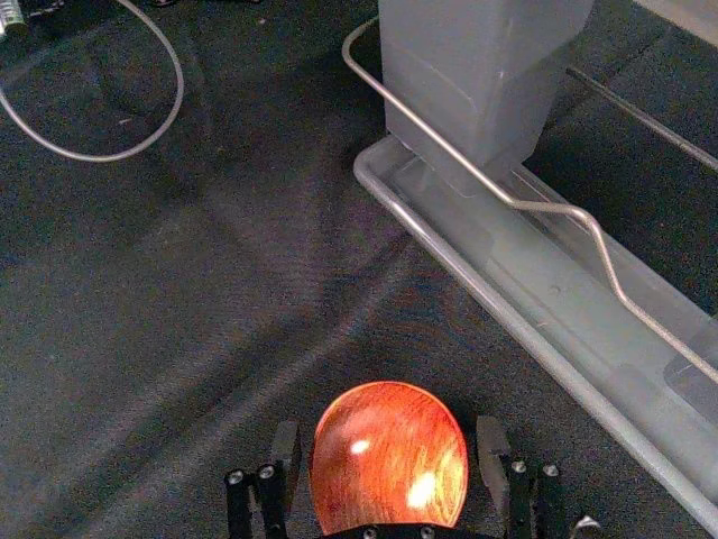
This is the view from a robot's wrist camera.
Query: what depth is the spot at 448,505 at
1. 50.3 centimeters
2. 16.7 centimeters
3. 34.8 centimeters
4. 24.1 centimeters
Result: 2
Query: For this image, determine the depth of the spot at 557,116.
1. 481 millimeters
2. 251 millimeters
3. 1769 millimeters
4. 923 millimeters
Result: 2
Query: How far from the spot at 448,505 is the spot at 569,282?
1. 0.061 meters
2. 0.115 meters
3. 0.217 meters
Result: 2
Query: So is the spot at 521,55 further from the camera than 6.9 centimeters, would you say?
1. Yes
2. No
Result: 1
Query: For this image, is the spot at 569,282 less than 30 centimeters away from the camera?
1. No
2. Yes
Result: 2
